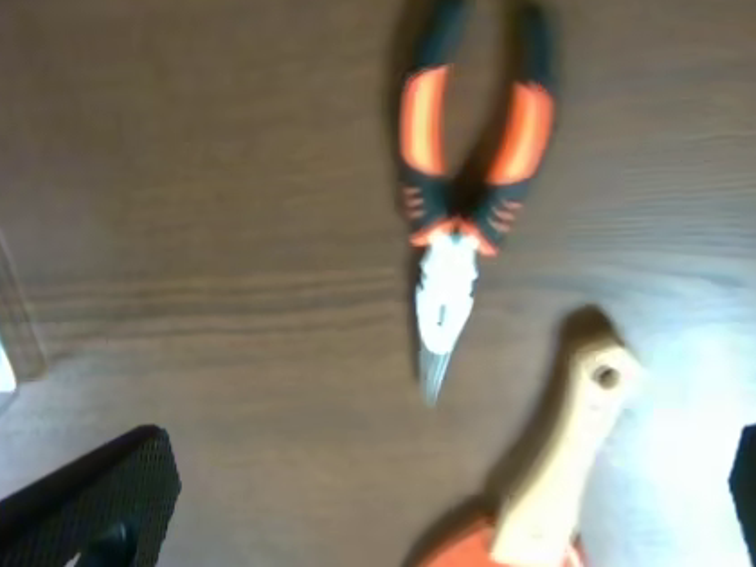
Operator: Counting pixel columns from the left edge, does the orange scraper @ <526, 539> come after the middle column?
Robot: Yes.
Operator: Where should a robot be, right or left of the orange scraper @ <526, 539>, to pull it away from the side edge of the picture it's nearest?
Robot: Left.
